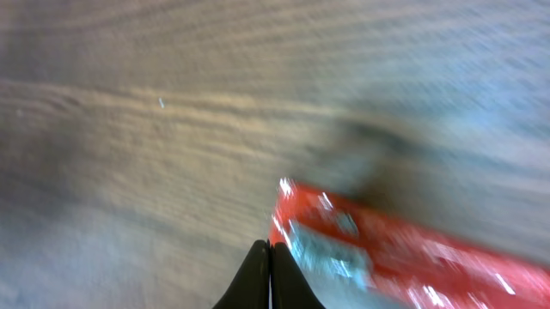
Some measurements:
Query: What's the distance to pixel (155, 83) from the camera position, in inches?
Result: 6.3 in
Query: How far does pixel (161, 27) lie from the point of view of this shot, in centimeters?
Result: 16.0 cm
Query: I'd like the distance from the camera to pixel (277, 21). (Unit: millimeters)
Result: 132 mm
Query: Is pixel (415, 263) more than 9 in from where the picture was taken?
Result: no
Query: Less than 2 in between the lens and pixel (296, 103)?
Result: no
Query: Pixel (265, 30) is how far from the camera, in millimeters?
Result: 134 mm
